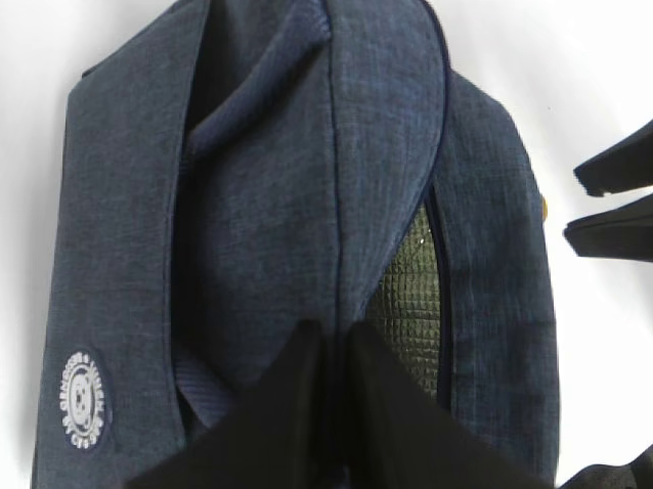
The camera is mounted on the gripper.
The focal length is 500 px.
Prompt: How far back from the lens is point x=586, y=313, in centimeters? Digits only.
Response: 45.2

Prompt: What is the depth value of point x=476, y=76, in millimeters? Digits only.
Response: 434

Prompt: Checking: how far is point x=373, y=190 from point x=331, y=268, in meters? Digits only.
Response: 0.020

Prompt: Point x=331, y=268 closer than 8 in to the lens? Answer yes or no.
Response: Yes

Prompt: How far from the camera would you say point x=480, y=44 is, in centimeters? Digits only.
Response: 44.0

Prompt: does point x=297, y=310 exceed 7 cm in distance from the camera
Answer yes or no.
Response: Yes

